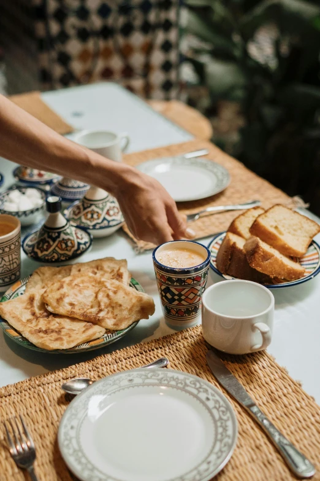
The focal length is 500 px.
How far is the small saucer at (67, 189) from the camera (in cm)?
147.6
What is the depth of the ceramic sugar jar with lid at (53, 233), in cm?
120.5
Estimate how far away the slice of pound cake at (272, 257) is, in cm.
107.1
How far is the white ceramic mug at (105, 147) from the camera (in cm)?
157.7
